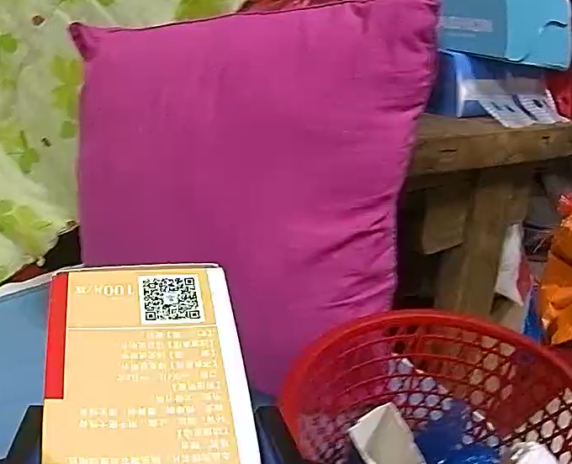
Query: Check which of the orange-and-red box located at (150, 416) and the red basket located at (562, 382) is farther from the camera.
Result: Looks like the red basket.
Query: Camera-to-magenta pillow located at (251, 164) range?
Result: Roughly 405mm.
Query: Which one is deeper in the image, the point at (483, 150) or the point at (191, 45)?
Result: I think the point at (483, 150).
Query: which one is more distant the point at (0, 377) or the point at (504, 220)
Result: The point at (504, 220), I'd say.
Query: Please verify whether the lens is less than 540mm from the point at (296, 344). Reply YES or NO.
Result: YES
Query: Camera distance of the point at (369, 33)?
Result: Roughly 365mm from the viewpoint.
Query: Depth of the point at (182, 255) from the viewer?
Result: Somewhere near 445mm.
